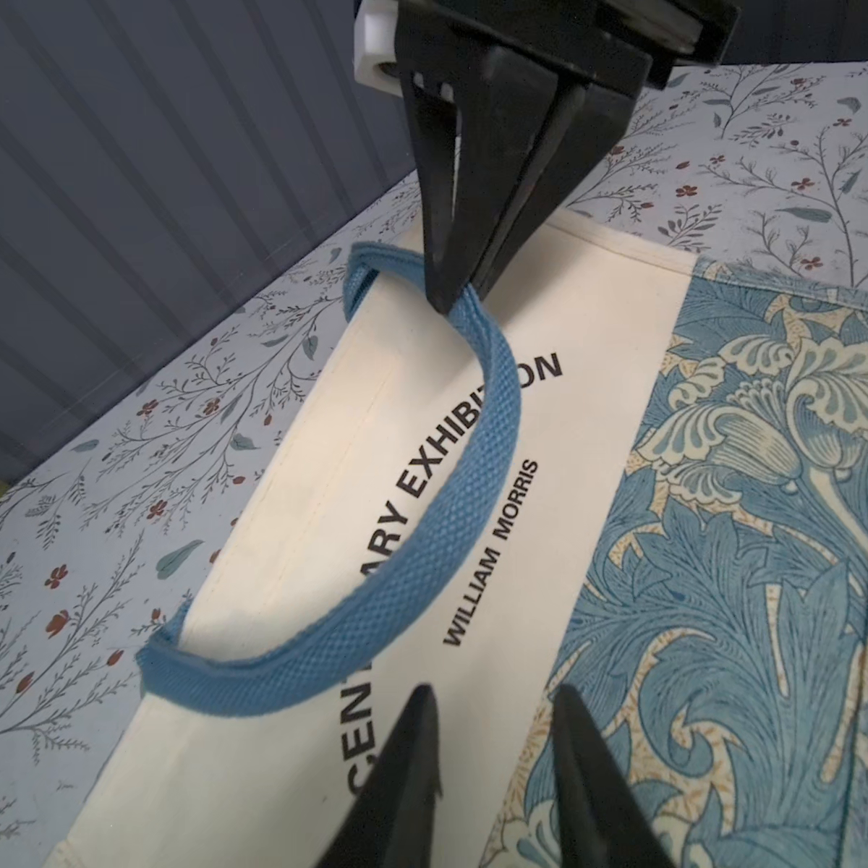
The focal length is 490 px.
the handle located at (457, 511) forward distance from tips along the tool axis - 58 mm
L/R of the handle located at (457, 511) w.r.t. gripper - left
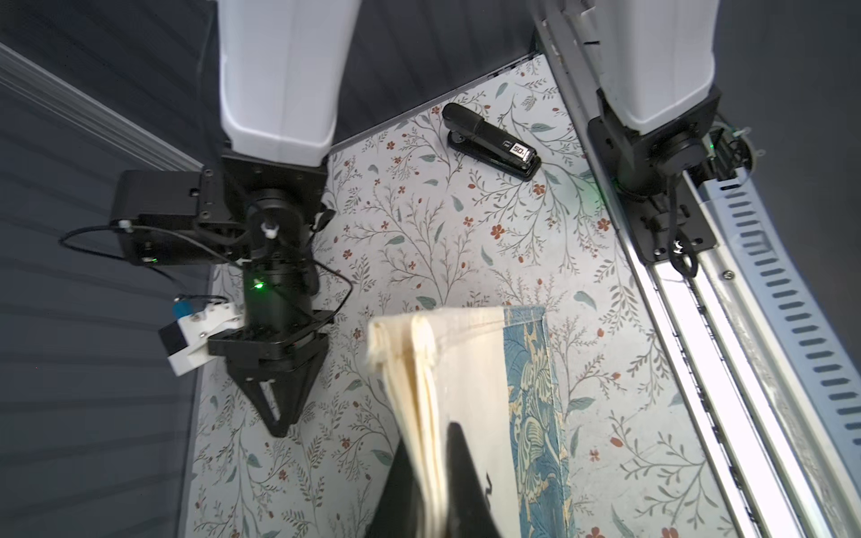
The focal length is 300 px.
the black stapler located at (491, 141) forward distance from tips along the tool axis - 380 mm
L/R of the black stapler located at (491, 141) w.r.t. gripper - right
